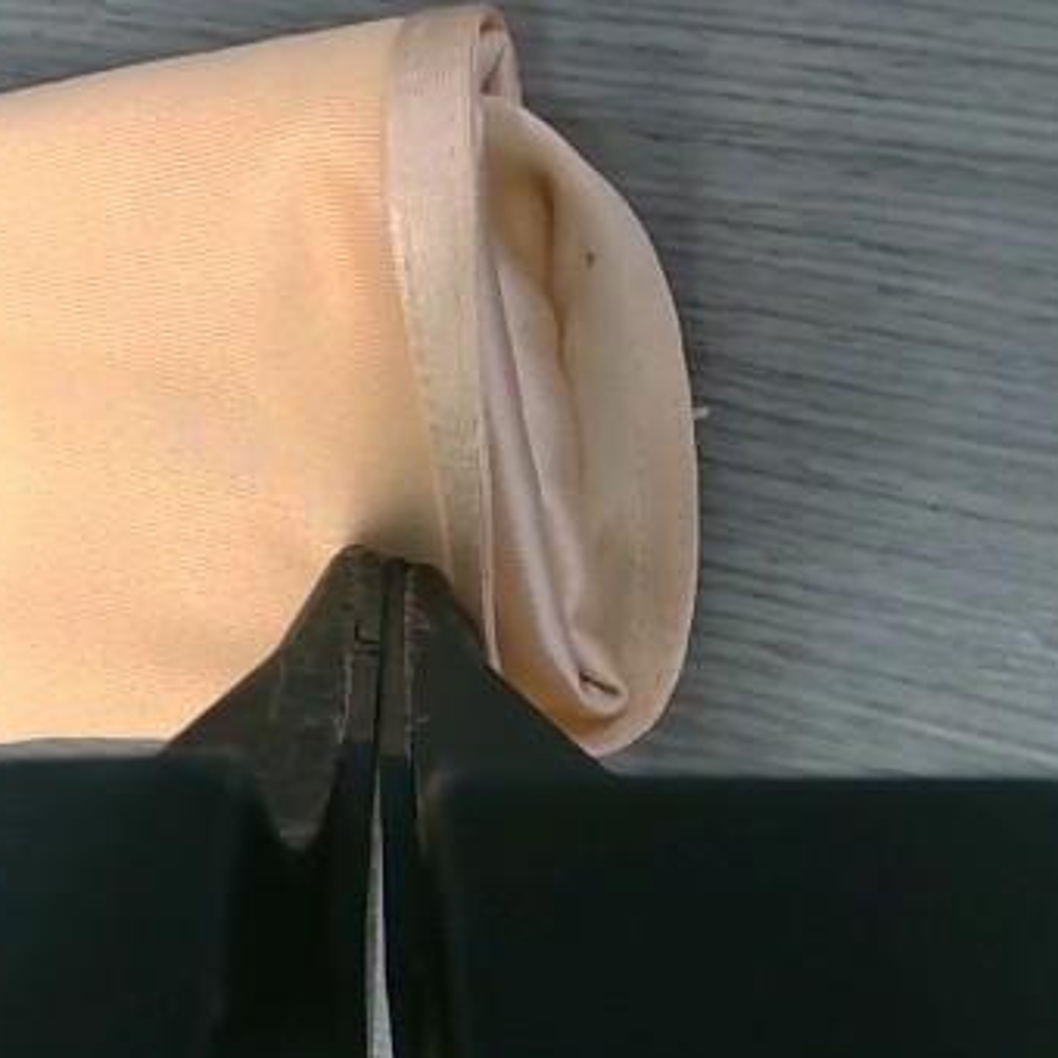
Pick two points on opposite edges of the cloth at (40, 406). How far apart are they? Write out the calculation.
True size ≈ 8.1 cm
Endpoints: (25, 92), (57, 736)
Size in pixels = √((57 - 25)² + (736 - 92)²) = 645 px
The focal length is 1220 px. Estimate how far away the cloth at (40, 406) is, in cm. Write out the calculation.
Distance from the camera = focal length × true size / size in pixels = 1220 × 8.1 / 645 = 15.3 cm
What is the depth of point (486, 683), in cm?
10.1
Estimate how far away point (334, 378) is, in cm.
13.6
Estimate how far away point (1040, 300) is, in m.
0.131
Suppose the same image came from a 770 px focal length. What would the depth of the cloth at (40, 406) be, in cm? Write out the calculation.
Distance from the camera = focal length × true size / size in pixels = 770 × 8.1 / 645 = 9.7 cm
